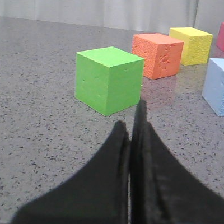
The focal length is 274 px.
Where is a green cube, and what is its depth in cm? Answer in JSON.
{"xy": [108, 81], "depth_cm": 30.2}
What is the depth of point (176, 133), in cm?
30.2
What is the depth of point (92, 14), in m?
0.759
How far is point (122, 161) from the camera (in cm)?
9.7
